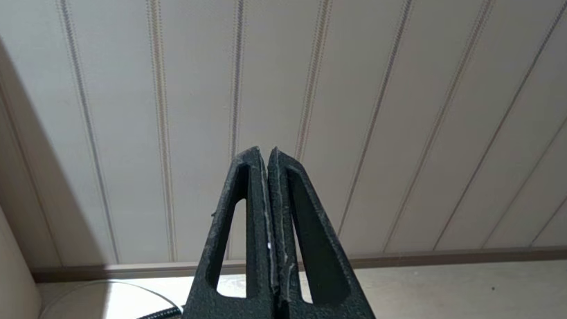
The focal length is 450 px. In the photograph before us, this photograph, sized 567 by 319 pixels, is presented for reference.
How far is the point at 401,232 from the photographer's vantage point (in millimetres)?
901

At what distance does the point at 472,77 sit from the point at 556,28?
10.8cm

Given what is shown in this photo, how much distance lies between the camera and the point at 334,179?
0.792 m

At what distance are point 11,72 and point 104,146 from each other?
0.582 ft

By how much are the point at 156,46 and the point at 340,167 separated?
0.364 metres

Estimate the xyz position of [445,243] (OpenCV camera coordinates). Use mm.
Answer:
(321, 171, 934)

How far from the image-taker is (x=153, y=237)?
2.866 ft

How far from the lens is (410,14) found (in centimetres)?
59.5

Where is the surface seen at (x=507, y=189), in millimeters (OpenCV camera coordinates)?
(388, 55, 831)

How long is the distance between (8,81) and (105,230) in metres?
0.354

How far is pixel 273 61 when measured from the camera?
0.628m

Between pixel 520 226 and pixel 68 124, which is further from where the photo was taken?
pixel 520 226

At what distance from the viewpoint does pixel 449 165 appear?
78.1 centimetres

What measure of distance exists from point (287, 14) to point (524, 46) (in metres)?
0.318

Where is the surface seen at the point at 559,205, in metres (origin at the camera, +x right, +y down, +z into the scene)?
(0.496, 0.086, 0.872)

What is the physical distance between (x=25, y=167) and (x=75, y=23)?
0.304 metres

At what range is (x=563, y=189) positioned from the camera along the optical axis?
84.2 cm

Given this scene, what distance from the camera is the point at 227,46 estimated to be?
23.90 inches

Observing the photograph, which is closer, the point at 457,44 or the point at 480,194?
the point at 457,44

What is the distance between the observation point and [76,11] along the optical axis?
554 millimetres
